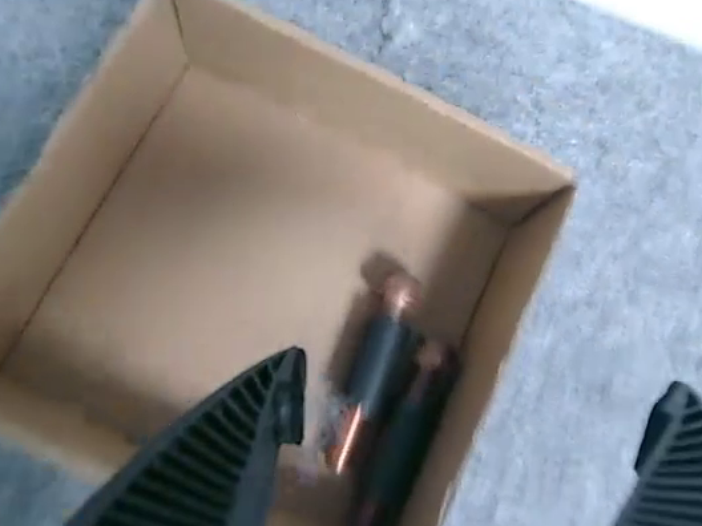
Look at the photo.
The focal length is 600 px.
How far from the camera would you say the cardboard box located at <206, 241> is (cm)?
22.7 centimeters, roughly.

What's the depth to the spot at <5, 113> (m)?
0.231 meters.

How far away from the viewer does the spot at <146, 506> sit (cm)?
Estimated at 8.0 centimeters.

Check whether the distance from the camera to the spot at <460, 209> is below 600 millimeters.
yes

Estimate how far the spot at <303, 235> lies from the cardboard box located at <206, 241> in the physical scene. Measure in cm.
The distance is about 3.7 centimeters.

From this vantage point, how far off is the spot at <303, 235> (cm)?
Its depth is about 23.2 centimeters.

